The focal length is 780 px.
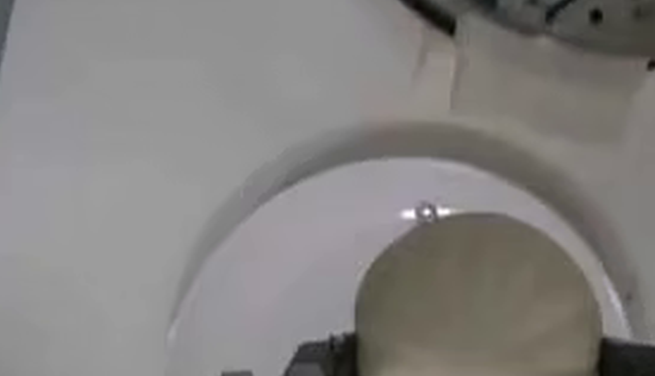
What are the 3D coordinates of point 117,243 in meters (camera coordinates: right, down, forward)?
(-0.135, 0.037, 0.539)

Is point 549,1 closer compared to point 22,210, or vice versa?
point 549,1

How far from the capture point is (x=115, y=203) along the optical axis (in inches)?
21.19

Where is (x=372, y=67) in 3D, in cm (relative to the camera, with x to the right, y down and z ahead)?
(3.2, -8.1, 52.8)

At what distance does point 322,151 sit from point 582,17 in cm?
21.0

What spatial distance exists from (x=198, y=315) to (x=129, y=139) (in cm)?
12.5

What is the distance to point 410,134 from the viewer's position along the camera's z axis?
1.734 feet

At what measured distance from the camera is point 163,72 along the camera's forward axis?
53.4cm

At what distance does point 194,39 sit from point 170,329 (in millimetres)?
193

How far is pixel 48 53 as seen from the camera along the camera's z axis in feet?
1.762

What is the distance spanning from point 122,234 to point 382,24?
221 mm

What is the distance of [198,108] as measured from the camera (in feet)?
1.752

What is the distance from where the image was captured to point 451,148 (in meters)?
0.527

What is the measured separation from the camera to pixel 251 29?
531 millimetres

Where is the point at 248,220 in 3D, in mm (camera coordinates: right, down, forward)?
(-48, 20, 506)

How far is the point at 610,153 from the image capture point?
522 mm

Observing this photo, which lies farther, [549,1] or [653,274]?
[653,274]

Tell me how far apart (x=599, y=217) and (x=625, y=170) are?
0.038 metres

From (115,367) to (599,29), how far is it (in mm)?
376

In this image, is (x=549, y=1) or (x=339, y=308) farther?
(x=339, y=308)

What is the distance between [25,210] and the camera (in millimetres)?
541
